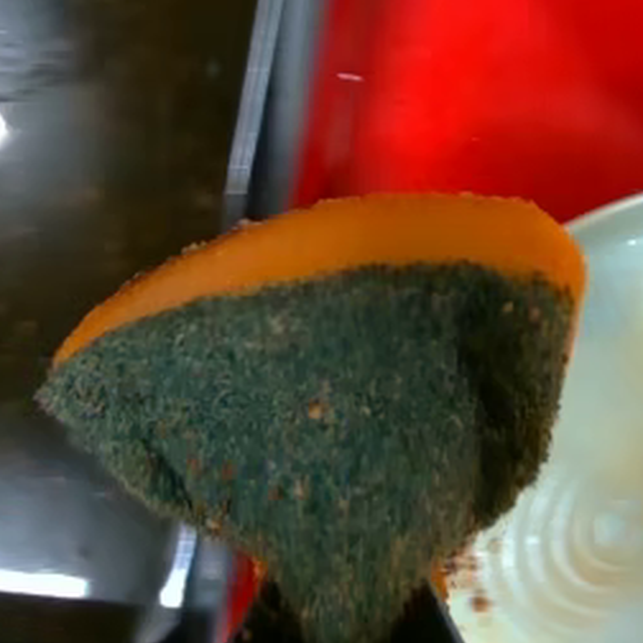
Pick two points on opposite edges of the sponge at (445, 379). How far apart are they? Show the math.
Physical span ≈ 4.7 cm
Opposite edges: (228, 543), (585, 274)
Apparent span = √((585 − 228)² + (543 − 274)²) = 447 px
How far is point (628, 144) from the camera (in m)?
0.208
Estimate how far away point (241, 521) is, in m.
0.080
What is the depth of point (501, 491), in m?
0.084
